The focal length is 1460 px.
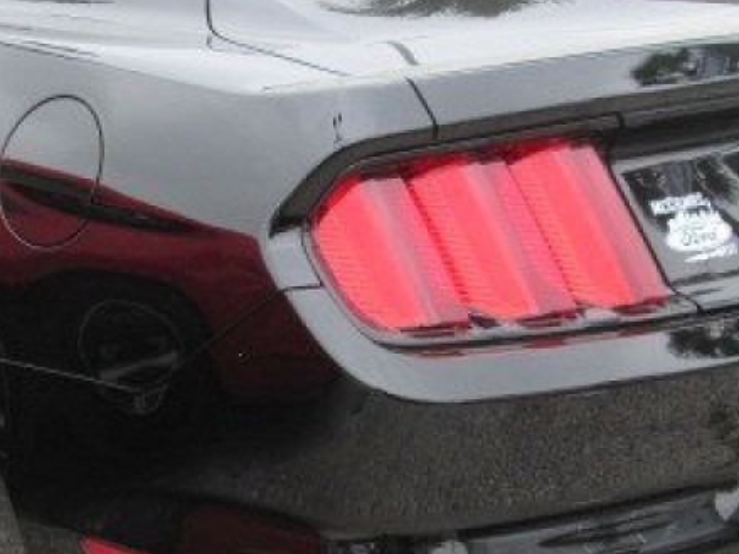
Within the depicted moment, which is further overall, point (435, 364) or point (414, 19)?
point (414, 19)

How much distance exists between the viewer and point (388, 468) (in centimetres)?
163

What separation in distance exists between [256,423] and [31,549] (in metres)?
0.45

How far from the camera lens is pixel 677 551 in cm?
178

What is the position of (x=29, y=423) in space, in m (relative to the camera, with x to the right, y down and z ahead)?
(-0.44, 0.19, 1.86)

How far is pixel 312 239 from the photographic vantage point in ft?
5.37

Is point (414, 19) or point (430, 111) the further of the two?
point (414, 19)

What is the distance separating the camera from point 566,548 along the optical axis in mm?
1714

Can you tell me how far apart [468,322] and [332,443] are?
21 centimetres

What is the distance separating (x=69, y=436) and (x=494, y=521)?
55 cm

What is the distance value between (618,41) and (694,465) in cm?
52

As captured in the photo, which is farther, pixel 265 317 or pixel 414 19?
pixel 414 19

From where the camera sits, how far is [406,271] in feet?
5.38

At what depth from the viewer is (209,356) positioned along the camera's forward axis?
5.52 feet

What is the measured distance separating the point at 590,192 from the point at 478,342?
0.23 meters

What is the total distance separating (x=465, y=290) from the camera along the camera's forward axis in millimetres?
1663

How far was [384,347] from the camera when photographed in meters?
1.62

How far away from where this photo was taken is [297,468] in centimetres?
165

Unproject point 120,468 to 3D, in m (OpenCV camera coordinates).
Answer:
(-0.31, 0.24, 1.79)

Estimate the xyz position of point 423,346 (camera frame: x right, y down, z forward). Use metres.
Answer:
(0.06, 0.08, 1.63)

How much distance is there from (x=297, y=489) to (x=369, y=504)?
0.28 ft
